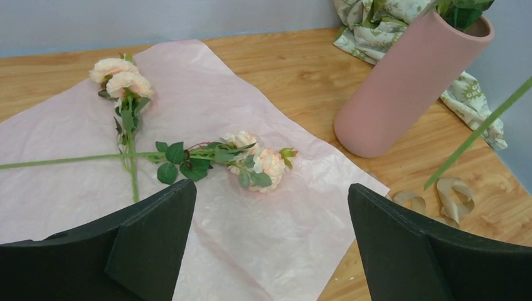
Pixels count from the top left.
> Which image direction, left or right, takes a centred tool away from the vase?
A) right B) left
B)
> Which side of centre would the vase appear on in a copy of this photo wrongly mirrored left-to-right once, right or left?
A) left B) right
A)
